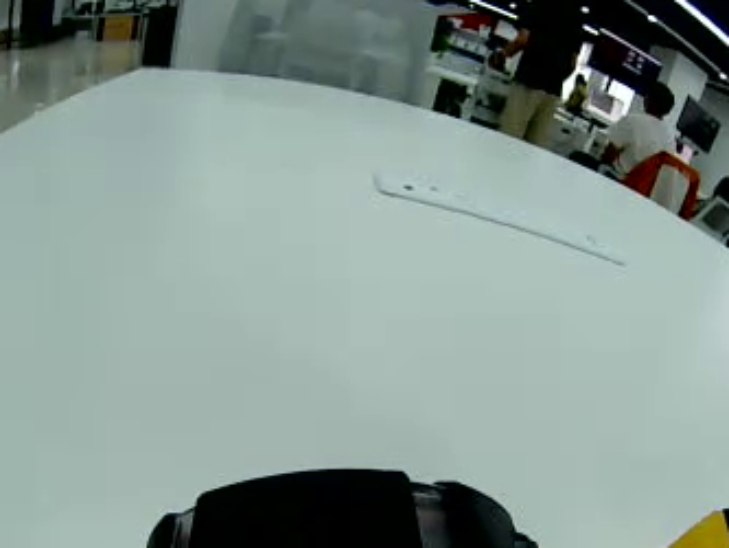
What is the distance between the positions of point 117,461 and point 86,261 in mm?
148

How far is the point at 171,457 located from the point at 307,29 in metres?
1.119

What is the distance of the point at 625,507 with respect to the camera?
6.74 inches

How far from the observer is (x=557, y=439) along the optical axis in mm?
201

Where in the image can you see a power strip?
[500, 218]

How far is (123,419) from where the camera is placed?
0.523 ft

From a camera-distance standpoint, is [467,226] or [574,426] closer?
[574,426]

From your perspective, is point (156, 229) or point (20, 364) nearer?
point (20, 364)

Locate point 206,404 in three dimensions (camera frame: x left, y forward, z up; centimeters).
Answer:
(6.5, 17.6, -5.1)

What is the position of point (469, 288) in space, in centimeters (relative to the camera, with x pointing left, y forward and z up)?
(-6.9, 30.3, -0.8)

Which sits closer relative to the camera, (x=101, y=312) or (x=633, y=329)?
(x=101, y=312)

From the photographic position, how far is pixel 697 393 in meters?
0.268

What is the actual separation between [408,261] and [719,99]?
6832mm

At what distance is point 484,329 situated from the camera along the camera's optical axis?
0.870ft

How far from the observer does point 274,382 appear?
195 mm

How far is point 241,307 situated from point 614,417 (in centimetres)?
21.2

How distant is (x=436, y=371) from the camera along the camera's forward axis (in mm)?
225

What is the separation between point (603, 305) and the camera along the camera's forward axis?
337 millimetres
